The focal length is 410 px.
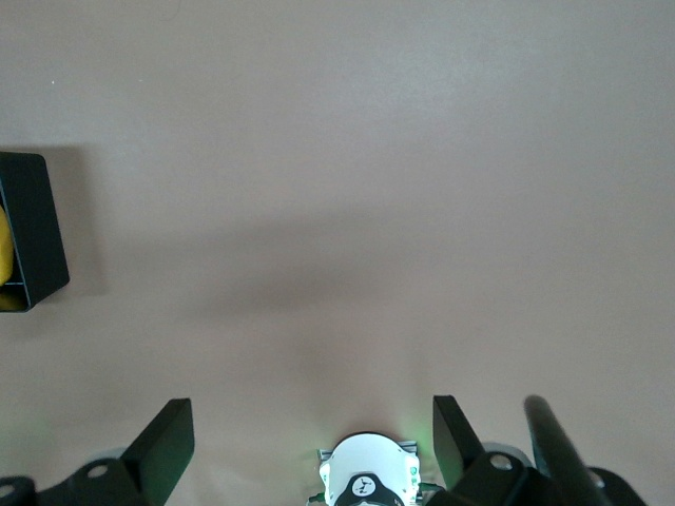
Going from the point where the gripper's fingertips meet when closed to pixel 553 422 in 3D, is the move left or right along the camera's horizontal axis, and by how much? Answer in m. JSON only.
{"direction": "right", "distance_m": 0.091}

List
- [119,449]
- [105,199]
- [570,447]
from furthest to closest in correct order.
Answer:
1. [119,449]
2. [105,199]
3. [570,447]

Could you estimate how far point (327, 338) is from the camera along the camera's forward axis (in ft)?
2.31

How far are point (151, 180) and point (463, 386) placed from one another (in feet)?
2.06

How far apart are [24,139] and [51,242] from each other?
0.546 ft

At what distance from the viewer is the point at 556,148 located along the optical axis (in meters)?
0.59

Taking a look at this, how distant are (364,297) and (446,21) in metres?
0.42

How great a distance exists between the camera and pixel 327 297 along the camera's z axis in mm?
683

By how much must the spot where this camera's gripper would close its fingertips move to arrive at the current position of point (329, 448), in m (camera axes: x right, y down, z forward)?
(-0.009, 0.308, 0.606)

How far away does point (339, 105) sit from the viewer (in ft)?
1.96

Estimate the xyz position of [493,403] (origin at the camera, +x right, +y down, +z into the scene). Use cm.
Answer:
(27.2, 26.4, 72.1)

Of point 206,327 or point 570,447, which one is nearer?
point 570,447

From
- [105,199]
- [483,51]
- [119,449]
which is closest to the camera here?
[483,51]

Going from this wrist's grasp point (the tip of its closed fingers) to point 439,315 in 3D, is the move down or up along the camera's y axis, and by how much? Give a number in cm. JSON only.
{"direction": "down", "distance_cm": 4.2}

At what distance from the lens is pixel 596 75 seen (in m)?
0.56

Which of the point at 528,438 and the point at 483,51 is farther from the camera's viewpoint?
the point at 528,438

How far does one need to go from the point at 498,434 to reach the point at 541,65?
0.62 meters

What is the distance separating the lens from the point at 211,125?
61.4 centimetres

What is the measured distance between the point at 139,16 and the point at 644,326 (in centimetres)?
91.5

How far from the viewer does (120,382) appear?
2.474 ft

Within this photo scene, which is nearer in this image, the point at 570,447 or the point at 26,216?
the point at 570,447

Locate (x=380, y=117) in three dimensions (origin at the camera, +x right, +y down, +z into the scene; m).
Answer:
(0.059, -0.201, 0.597)

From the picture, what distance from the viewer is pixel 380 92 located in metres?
0.59

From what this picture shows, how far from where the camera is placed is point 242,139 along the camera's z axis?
61.8cm

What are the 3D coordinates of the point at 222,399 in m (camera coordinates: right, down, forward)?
(-0.218, 0.267, 0.751)

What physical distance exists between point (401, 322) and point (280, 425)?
0.31m

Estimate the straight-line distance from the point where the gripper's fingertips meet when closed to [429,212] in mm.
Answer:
508
